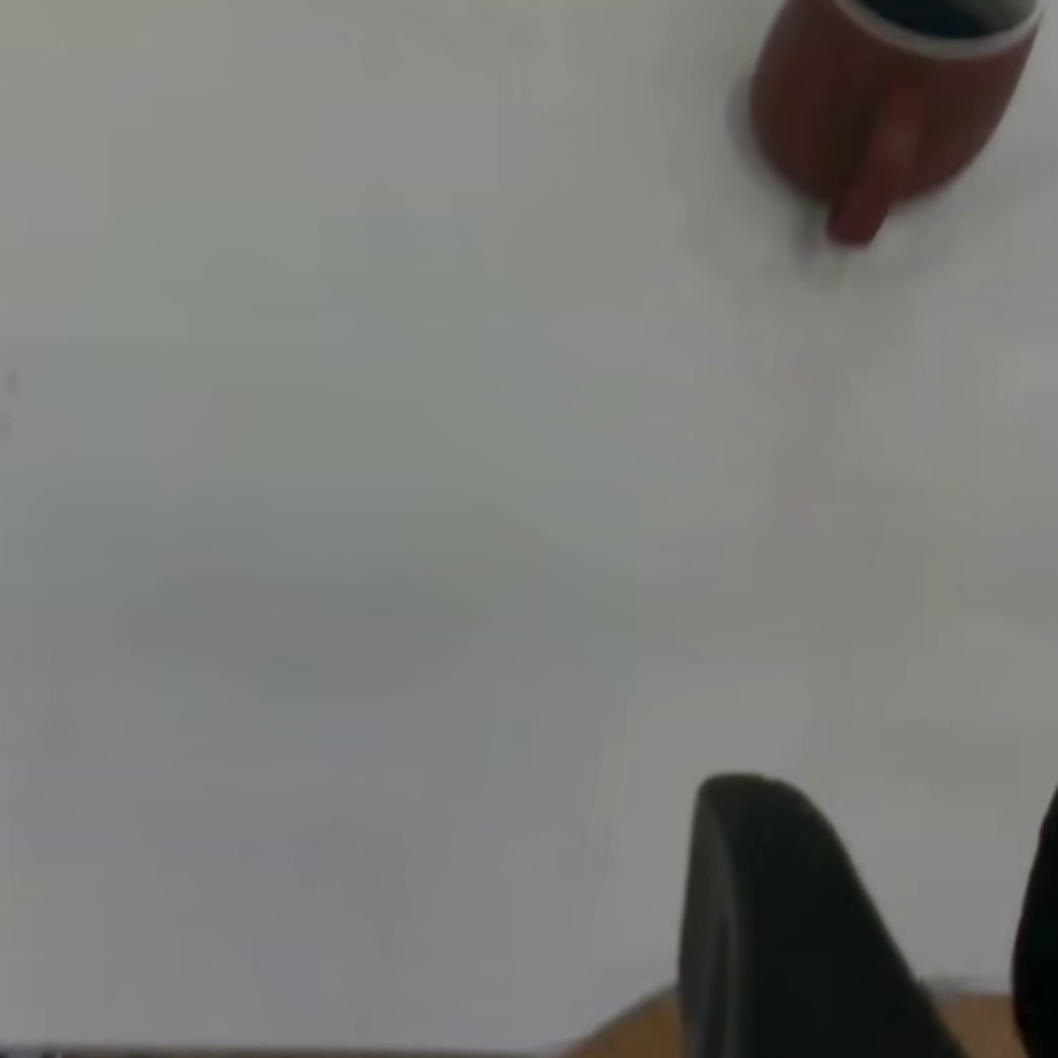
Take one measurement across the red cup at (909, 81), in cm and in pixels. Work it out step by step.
True size: about 8.7 cm
Edge pixels: (778, 16), (993, 124)
Size in the image = sqrt((993 - 778)^2 + (124 - 16)^2) = 241 px
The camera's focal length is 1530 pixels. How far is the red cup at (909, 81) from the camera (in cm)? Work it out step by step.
Distance = focal length * true size / size in the image = 1530 * 8.7 / 241 = 55.2 cm
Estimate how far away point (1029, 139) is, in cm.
61.3
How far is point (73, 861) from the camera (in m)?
0.470
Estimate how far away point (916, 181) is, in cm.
58.2
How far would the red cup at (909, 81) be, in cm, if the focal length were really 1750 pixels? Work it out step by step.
Distance = focal length * true size / size in the image = 1750 * 8.7 / 241 = 63.2 cm
